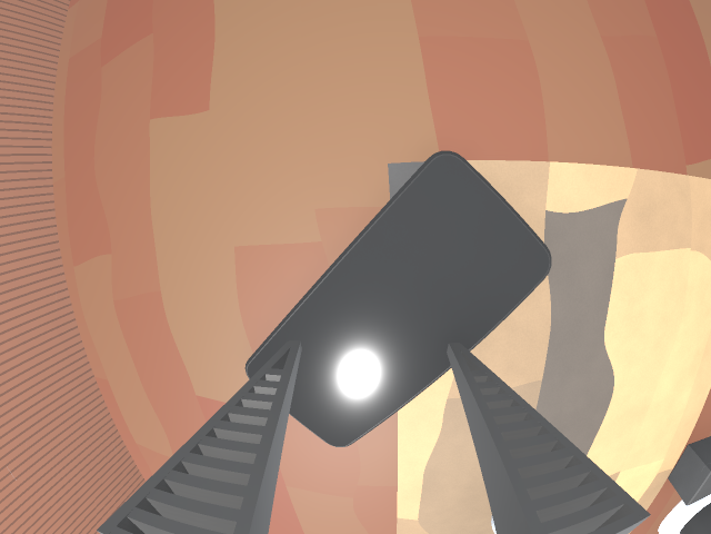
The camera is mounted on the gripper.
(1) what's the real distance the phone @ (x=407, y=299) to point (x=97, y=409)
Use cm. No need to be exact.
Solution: About 49 centimeters apart.
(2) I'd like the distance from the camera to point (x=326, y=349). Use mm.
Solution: It's roughly 141 millimeters from the lens.
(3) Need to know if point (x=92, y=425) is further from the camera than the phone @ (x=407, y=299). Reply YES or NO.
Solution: YES.
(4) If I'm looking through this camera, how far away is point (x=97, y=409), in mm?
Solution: Roughly 338 millimeters from the viewpoint.
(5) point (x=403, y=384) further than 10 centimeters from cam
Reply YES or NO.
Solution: YES.
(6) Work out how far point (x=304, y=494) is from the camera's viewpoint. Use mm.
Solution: 179 millimeters or so.
